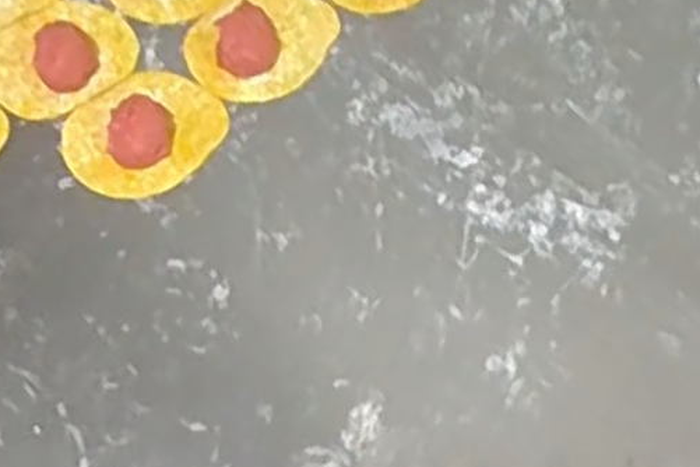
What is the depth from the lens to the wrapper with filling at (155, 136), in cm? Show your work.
Edge pixels: (76, 180), (213, 95)
True size parallel to the image plane ≈ 8.8 cm
Size in pixels = √((213 - 76)² + (180 - 95)²) = 161 px
Focal length ≈ 1090 px
Depth = focal length · true size / size in pixels = 1090 · 8.8 / 161 = 59.6 cm
